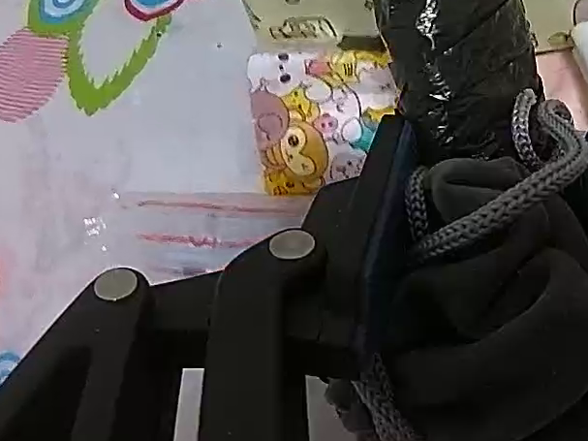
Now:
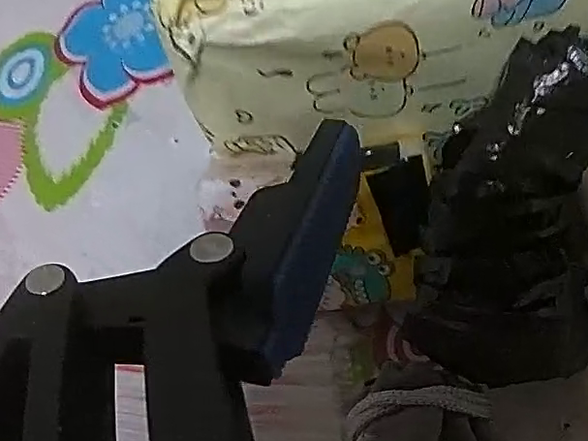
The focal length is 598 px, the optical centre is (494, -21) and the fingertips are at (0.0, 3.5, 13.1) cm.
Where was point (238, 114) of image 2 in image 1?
out of view
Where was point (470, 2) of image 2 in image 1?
out of view
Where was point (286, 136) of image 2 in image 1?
[329, 18]
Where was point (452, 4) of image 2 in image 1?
out of view
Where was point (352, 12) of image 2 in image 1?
out of view
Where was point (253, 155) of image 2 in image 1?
[297, 38]
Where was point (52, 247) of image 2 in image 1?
[92, 147]
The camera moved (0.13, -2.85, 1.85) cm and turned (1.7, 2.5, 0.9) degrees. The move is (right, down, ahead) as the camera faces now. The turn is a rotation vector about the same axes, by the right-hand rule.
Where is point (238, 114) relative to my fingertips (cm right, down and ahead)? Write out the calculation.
Same point in image 1: out of view, so can't triangulate
Estimated depth ≈ 16.3 cm
Right of the camera ≈ -7.6 cm
Down from the camera ≈ 4.0 cm
Offset = (right, down, depth) − fingertips = (-7.6, 4.0, 16.3) − (0.0, 3.5, 13.1) = (-7.6, 0.5, 3.2) cm
If I closed now, would that point be between the fingertips? no
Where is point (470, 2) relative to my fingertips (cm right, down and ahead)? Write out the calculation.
Same point in image 1: out of view, so can't triangulate
Estimated depth ≈ 15.4 cm
Right of the camera = (x − centre x) × depth ÷ focal length = (470 − 494) × 15.4 ÷ 598 = -0.6 cm
Down from the camera = (y − centre y) × depth ÷ focal length = (2 − (-21)) × 15.4 ÷ 598 = 0.6 cm
Offset = (right, down, depth) − fingertips = (-0.6, 0.6, 15.4) − (0.0, 3.5, 13.1) = (-0.6, -2.9, 2.3) cm
If I closed now, would that point be between the fingertips? no
